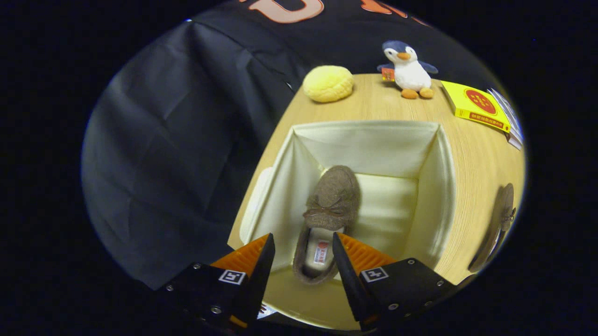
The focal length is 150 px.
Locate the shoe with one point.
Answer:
(329, 210)

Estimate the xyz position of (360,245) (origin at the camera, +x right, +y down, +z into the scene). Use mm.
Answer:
(49, 69, 111)

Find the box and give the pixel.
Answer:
[441,187]

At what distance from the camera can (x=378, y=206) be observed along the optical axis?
0.258m

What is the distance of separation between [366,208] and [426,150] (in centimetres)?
16.6

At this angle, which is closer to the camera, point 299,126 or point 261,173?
point 299,126

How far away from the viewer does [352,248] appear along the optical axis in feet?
0.353

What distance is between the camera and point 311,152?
0.253m

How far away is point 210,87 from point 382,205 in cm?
82.3

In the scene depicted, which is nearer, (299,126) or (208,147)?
(299,126)

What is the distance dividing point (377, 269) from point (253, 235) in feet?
0.494

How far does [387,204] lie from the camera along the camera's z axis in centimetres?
25.1

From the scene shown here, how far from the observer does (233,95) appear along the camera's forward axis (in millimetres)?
597

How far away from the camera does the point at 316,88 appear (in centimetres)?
37.2

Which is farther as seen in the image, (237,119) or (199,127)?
(237,119)

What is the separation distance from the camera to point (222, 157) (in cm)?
67.4

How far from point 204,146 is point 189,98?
280 mm

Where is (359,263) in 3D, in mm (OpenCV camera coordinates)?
(39, 71, 83)

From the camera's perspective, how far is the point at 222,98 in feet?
1.857
